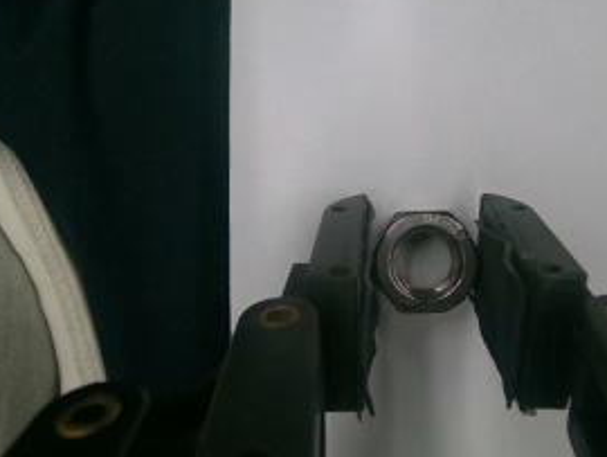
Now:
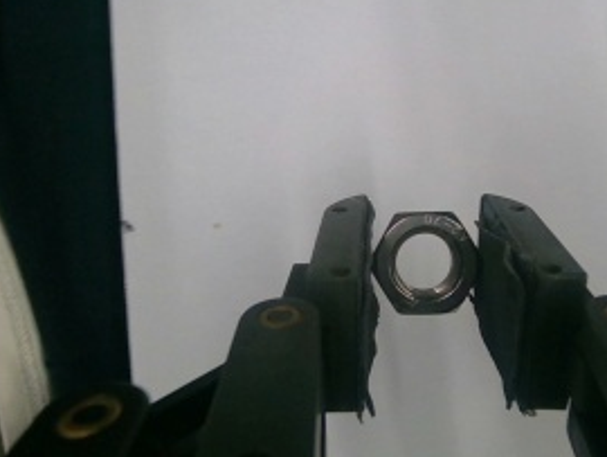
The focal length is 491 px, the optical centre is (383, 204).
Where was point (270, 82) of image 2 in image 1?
[427, 162]
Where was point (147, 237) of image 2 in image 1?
hidden
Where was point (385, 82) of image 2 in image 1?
[579, 171]
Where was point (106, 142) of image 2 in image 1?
[201, 197]
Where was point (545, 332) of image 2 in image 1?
on the gripper
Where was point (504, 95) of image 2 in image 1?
out of view
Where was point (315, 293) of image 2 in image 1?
on the gripper
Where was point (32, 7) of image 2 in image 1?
[124, 26]
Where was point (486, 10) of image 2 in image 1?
out of view
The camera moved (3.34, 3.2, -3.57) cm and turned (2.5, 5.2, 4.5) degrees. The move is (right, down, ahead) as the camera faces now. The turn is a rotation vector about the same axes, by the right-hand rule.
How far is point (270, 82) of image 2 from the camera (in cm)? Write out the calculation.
Match in image 1: (427, 162)
Lens distortion: small
Without the rotation = (427, 162) rotated by (-2.5, -5.2, -4.5) degrees = (380, 182)
Shift in x = 380 - 270 = 110 px
Pixels from centre = 380 - 383 = -3 px
Depth = (focal length × move right - pixels from centre × move ahead) / shift = (491 × 3.34 - (-3) × (-3.57)) / 110 = (1639.94 - 10.71) / 110 = 1629.23 / 110 = 14.8 cm
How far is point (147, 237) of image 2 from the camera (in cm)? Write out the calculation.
Match in image 1: hidden, so can't triangulate
Estimated depth ≈ 14.2 cm
